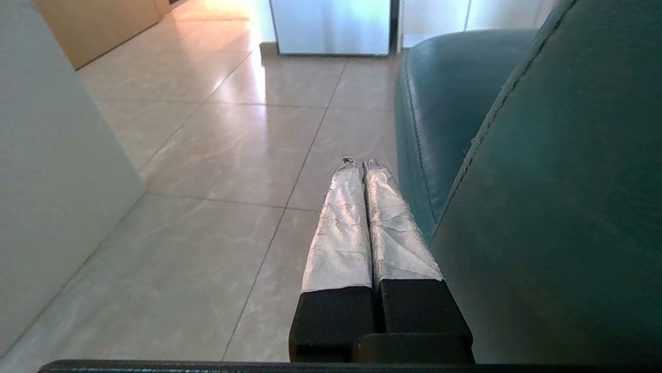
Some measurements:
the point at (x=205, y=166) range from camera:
1.255 metres
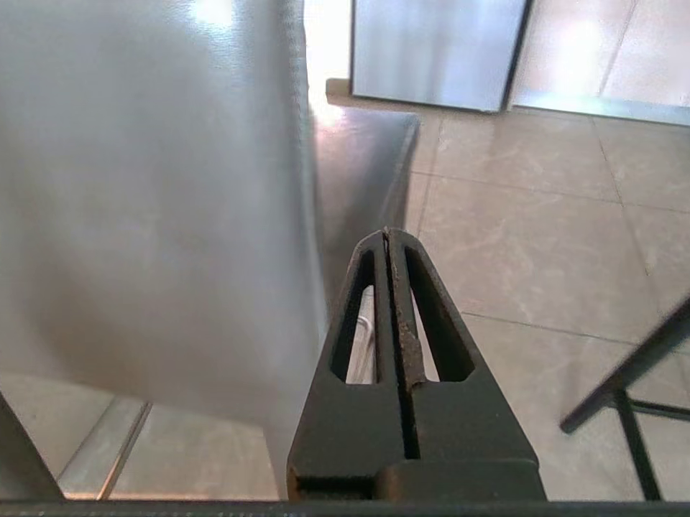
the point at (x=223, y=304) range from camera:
0.223 metres
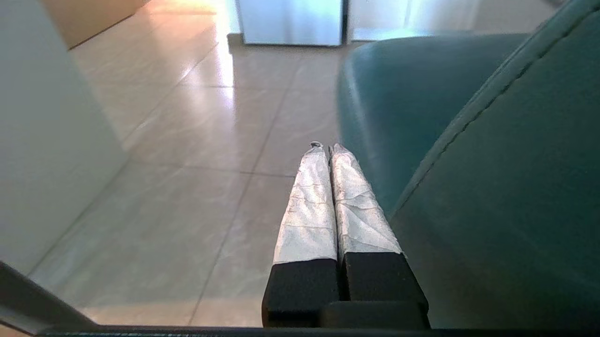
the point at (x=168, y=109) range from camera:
1.476 metres
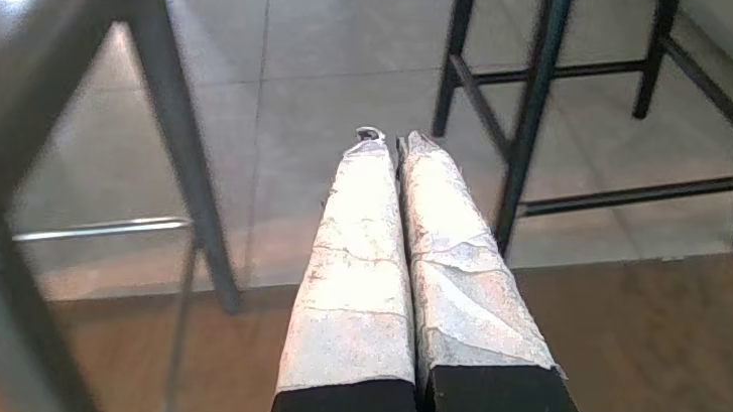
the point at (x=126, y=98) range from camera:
1.419 metres
